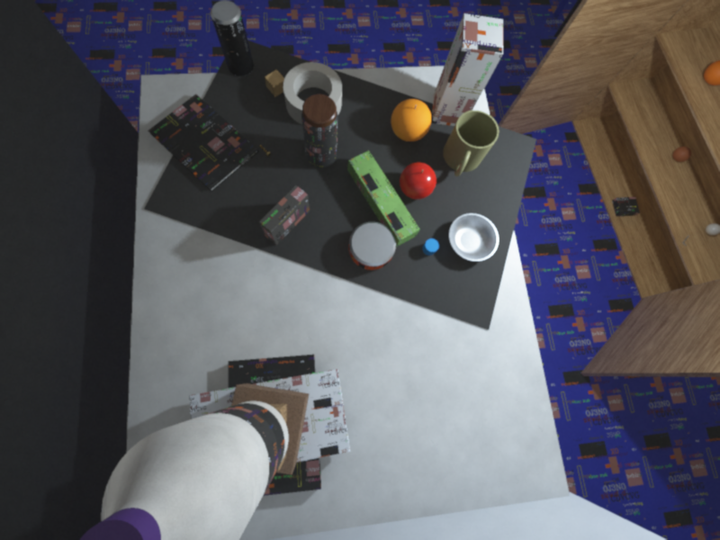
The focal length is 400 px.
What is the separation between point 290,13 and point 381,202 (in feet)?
4.79

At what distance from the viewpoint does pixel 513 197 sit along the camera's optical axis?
2.628 ft

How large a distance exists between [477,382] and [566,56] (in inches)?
43.12

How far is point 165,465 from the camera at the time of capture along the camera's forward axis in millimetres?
217

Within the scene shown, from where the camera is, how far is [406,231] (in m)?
0.72

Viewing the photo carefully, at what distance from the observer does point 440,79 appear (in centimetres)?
79.0

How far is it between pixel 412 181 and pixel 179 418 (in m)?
0.57

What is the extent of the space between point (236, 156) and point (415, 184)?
350mm

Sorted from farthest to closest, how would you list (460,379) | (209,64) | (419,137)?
1. (209,64)
2. (419,137)
3. (460,379)

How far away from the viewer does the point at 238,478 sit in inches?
9.46

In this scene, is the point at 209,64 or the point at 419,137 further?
the point at 209,64

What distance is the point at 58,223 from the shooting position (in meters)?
0.67

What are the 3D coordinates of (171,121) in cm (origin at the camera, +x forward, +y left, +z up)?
(77.7, 37.0, 29.2)

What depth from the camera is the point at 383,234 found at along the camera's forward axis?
0.72m

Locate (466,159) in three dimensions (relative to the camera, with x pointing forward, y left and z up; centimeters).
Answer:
(72.9, -19.6, 20.3)

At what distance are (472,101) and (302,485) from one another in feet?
2.43

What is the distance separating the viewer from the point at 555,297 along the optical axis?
1.50 m

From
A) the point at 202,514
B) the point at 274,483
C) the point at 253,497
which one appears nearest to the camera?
the point at 202,514

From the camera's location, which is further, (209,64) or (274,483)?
(209,64)

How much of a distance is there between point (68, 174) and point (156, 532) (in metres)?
0.74

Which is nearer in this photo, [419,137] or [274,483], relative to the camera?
[274,483]

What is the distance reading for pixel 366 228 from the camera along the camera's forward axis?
2.372 feet

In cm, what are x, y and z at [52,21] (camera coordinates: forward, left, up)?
(163.7, 127.0, 102.8)
